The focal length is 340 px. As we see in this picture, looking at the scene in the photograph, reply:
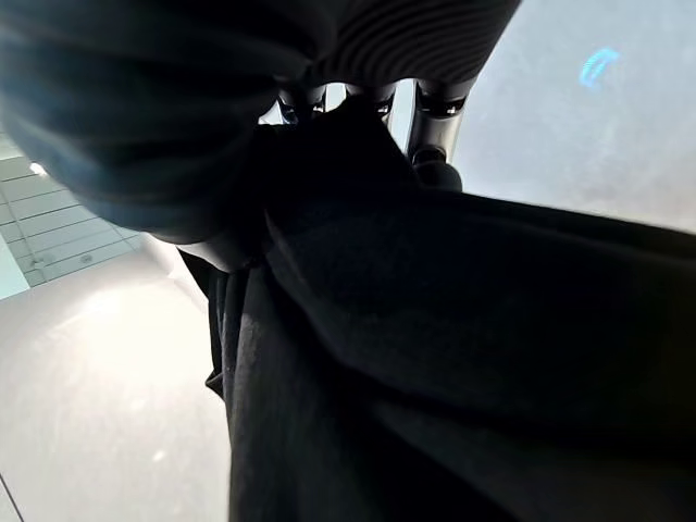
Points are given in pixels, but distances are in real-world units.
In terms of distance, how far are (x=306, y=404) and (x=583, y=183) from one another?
595mm

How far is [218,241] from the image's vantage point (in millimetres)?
86

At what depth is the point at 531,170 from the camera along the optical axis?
21.31 inches

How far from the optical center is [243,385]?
0.250 ft

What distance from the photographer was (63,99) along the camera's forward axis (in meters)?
0.048

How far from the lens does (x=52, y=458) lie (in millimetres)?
943

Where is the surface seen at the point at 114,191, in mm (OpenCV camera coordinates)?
(-39, -15, 62)

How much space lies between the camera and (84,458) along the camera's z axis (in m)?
0.948

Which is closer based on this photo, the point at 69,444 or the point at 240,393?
the point at 240,393

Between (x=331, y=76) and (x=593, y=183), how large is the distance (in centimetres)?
56.0

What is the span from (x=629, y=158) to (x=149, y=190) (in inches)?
23.60

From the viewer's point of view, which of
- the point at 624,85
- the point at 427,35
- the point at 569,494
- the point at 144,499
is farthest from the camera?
the point at 144,499

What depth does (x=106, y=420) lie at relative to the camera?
3.423 feet

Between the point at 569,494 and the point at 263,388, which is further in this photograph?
the point at 263,388

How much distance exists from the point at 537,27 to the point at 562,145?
16.1cm

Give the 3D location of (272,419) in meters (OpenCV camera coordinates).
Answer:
(-0.011, 0.028, 0.067)

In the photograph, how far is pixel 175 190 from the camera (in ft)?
0.211

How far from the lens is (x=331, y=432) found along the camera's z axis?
0.059 meters

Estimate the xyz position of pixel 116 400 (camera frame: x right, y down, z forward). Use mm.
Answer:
(-682, 394, 1098)

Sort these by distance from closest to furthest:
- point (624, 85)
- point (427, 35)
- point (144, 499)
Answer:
point (427, 35) < point (624, 85) < point (144, 499)

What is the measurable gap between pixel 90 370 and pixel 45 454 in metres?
0.299

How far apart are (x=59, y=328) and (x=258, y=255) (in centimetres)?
166.8
